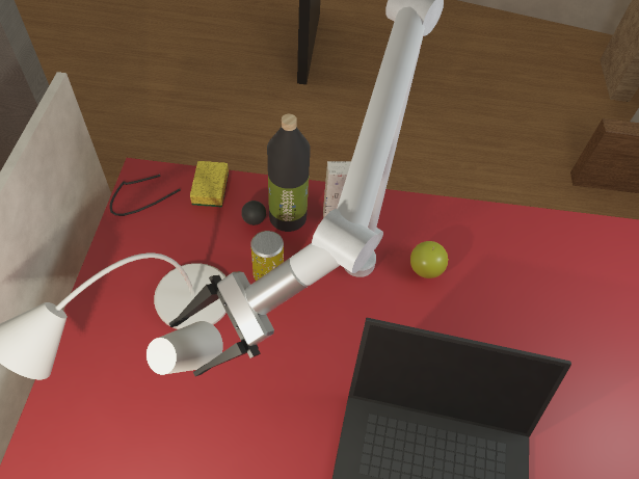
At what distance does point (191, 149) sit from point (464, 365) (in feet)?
6.079

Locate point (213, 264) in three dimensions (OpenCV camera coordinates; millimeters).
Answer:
(-233, 55, 1313)

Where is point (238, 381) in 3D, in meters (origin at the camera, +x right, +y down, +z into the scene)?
(-0.158, 0.278, 1.162)

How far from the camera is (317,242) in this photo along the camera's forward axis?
2.304 feet

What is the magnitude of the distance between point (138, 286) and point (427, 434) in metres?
0.667

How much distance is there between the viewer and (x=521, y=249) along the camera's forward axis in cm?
137.7

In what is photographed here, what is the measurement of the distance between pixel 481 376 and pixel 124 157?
1.954 meters

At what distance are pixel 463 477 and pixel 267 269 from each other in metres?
0.547

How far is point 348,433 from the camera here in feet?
3.613

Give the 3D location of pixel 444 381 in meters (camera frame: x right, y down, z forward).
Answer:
(0.226, 0.258, 1.063)

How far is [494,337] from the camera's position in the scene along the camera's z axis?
1.243 m

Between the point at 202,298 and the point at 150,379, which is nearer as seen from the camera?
the point at 202,298

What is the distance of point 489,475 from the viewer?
1.068 meters

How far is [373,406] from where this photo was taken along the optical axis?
113.3 centimetres

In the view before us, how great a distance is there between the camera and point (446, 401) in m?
1.095

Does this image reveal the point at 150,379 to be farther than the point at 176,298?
No

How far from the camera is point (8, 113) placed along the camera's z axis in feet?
6.961

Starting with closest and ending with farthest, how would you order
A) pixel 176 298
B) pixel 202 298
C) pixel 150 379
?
pixel 202 298, pixel 150 379, pixel 176 298

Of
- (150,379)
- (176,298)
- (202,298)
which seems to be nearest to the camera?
(202,298)

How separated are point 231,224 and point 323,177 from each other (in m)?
1.194

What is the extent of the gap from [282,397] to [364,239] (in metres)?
0.571

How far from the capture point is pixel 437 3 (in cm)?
79.8
